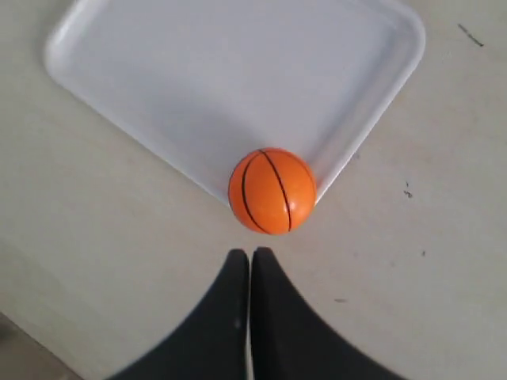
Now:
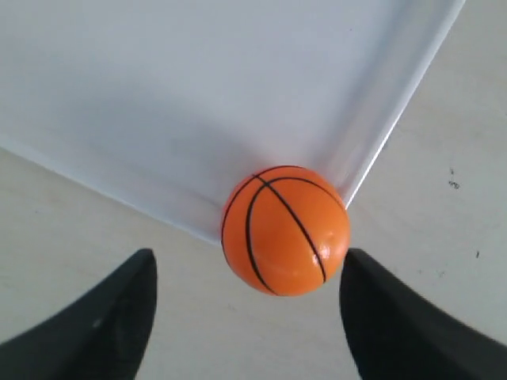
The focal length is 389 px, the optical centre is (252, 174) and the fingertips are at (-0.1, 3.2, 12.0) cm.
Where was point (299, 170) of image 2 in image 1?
[289, 152]
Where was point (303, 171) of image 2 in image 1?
[291, 153]
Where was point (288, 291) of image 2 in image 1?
[266, 228]
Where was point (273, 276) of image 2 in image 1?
[257, 213]
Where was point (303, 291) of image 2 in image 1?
[276, 231]
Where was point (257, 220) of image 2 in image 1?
[252, 172]
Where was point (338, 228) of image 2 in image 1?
[305, 194]
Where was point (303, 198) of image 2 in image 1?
[286, 165]
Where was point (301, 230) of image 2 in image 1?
[279, 184]
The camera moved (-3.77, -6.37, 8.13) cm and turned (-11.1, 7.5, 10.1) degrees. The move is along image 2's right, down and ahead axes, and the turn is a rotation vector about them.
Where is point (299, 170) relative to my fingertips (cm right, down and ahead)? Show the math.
In image 1: (289, 152)
Lens distortion: small
With the camera's turn undone = (289, 152) rotated by (11.1, -7.5, -10.1) degrees = (227, 73)
Shift in y = 73 - 170 = -97 px
Pixels from centre = 73 - 174 = -101 px
Depth = (focal length * move down - pixels from centre * move ahead) / shift = (389 * (-6.37) - (-101) * 8.13) / (-97) = (-2477.93 - (-821.13)) / (-97) = -1656.8 / (-97) = 17.1 cm
Right of the camera = (x - centre x) * depth / focal length = (299 - 252) * 17.1 / 389 = 2.1 cm
Down from the camera = (y - centre y) * depth / focal length = (170 - 174) * 17.1 / 389 = -0.2 cm
Offset = (right, down, depth) - fingertips = (2.1, -0.2, 17.1) - (-0.1, 3.2, 12.0) = (2.2, -3.4, 5.1) cm
Between the fingers? no
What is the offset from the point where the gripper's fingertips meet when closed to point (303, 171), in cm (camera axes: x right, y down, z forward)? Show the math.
In image 1: (291, 153)
Lens distortion: small
With the camera's turn undone = (291, 153) rotated by (11.1, -7.5, -10.1) degrees = (229, 74)
Shift in y = 74 - 171 = -97 px
Pixels from centre = 74 - 174 = -100 px
Depth = (focal length * move down - pixels from centre * move ahead) / shift = (389 * (-6.37) - (-100) * 8.13) / (-97) = (-2477.93 - (-813)) / (-97) = -1664.93 / (-97) = 17.2 cm
Right of the camera = (x - centre x) * depth / focal length = (303 - 252) * 17.2 / 389 = 2.3 cm
Down from the camera = (y - centre y) * depth / focal length = (171 - 174) * 17.2 / 389 = -0.1 cm
Offset = (right, down, depth) - fingertips = (2.3, -0.1, 17.2) - (-0.1, 3.2, 12.0) = (2.4, -3.3, 5.2) cm
Between the fingers? no
